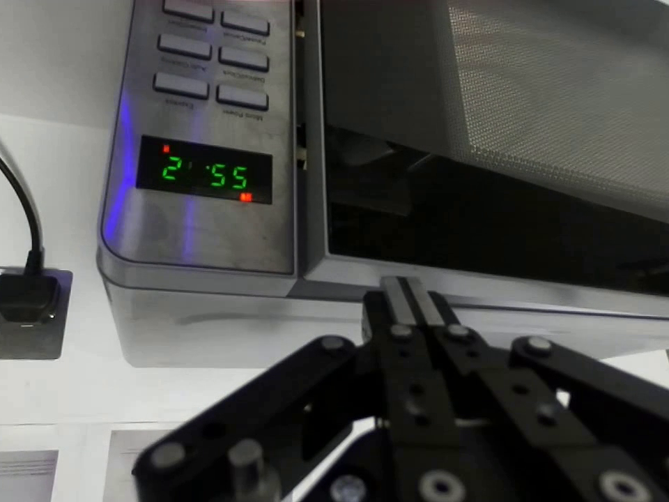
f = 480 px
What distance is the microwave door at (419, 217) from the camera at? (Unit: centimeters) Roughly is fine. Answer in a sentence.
I'd estimate 20cm.
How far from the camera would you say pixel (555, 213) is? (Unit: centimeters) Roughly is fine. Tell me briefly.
Around 24cm.
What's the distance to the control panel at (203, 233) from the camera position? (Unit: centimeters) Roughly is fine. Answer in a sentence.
I'd estimate 19cm.
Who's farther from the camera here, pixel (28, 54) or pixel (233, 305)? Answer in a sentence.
Pixel (28, 54) is farther.
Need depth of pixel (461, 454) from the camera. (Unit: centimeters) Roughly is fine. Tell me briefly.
About 8cm.
